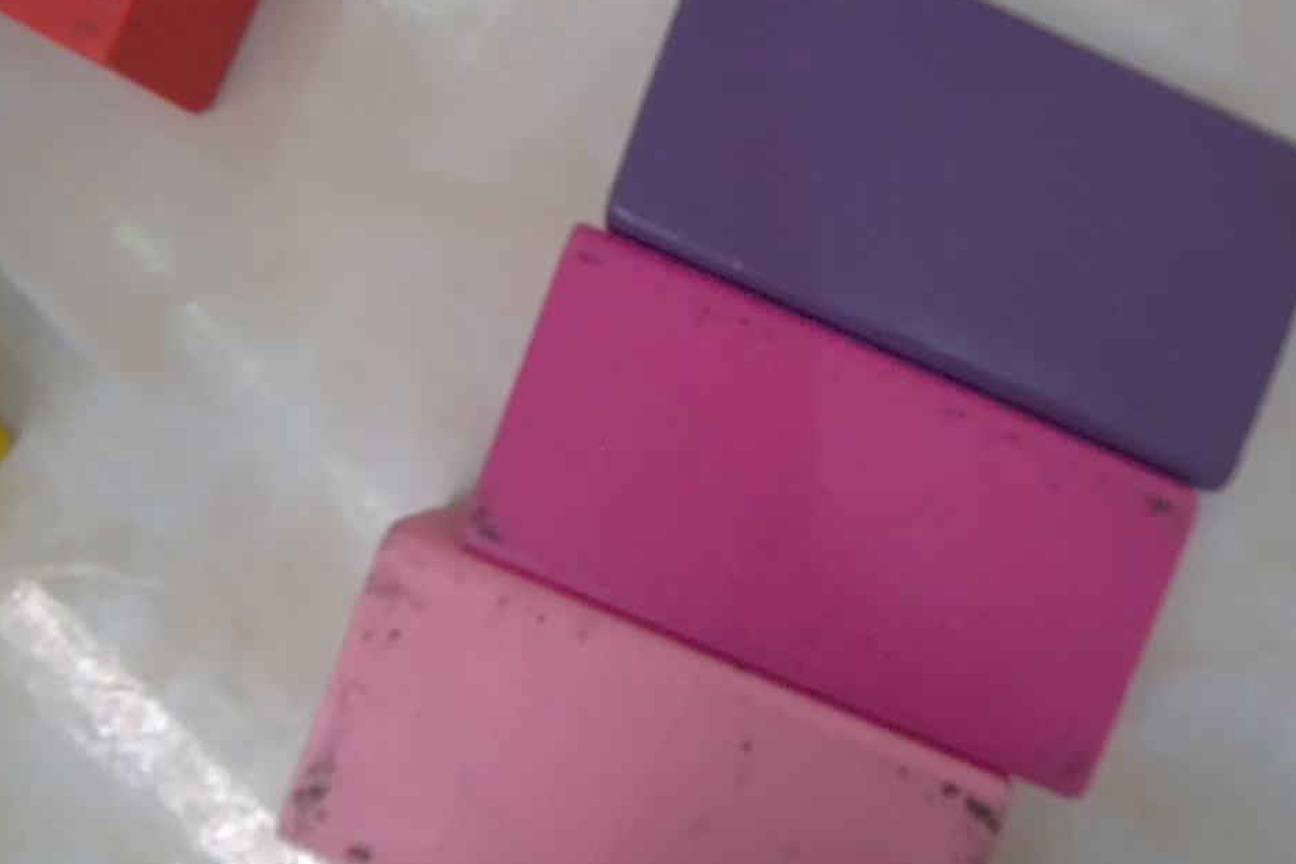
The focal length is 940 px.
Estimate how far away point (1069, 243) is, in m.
0.081
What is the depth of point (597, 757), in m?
0.081
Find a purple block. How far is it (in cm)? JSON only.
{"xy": [899, 160], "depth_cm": 8.0}
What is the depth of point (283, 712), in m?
0.096
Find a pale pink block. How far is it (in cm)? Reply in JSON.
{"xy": [565, 776], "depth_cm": 8.1}
